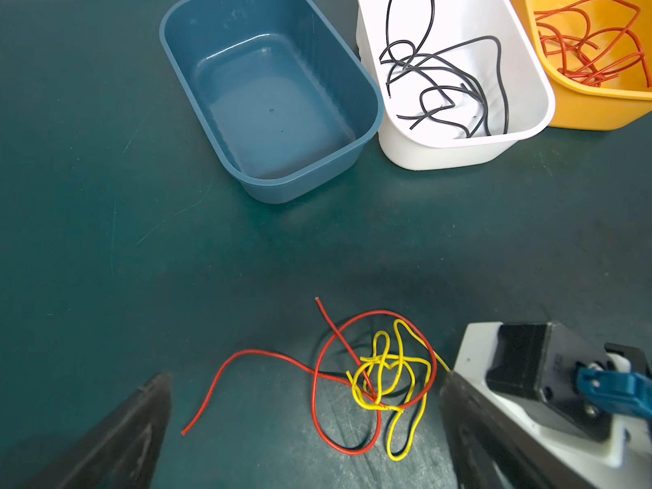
Query: How far are the spot at <6, 18> and the spot at <402, 228> from each other, in m? Roughly is fine.
Result: 0.61 metres.
Query: How far are the spot at <219, 92> and the spot at <163, 102> from each other, in m? Roughly is fine.
Result: 0.07 metres.
Query: How far are the spot at <362, 46> and the spot at <89, 229> from each other, in m? Roughly is fine.
Result: 0.36 metres.
Query: From this vantage point, how far off is the spot at <402, 228>, in m? Roughly is fine.
Result: 0.30 metres.
Query: Give the depth of the spot at <163, 102> relative to the camera. In m, please. Roughly is fine.
Result: 0.32 metres.
Query: Is the camera more than 0.5 metres away from the spot at <362, 46>? Answer yes or no.
Result: No.
